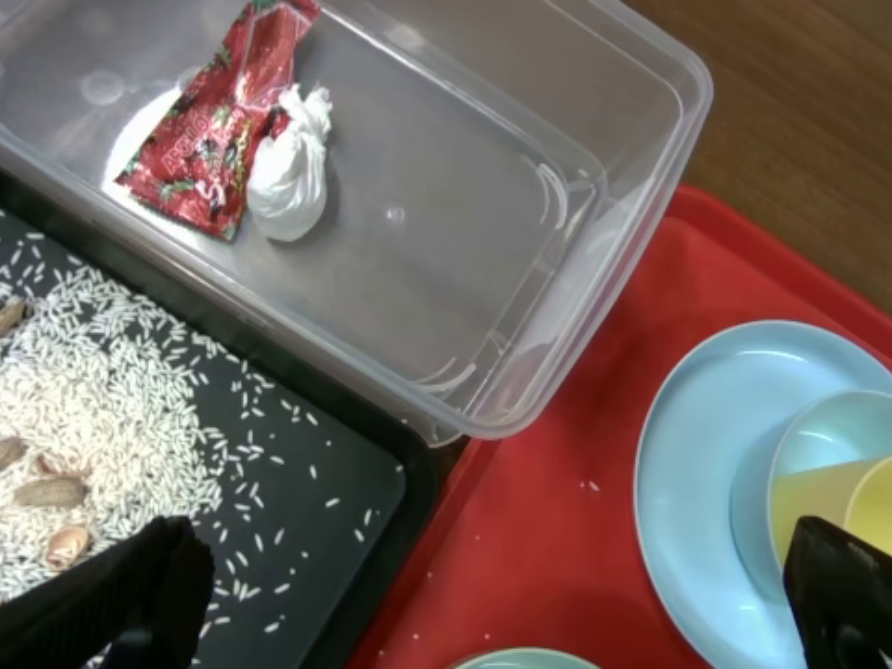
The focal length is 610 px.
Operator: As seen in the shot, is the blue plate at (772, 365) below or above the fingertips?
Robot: In the shot, the blue plate at (772, 365) is above the fingertips.
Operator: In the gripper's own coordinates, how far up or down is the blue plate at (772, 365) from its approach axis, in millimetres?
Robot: Go 89 millimetres down.
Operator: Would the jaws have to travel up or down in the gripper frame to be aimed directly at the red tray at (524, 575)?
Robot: Move down.
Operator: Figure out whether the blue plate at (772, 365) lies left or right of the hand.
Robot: Right, judging by the image.
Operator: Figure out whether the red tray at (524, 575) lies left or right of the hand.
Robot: Right, judging by the image.
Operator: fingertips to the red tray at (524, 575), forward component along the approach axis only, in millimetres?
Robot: Roughly 133 millimetres ahead of the tips.
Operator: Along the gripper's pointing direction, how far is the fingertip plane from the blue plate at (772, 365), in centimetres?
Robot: The blue plate at (772, 365) is 22 centimetres ahead.
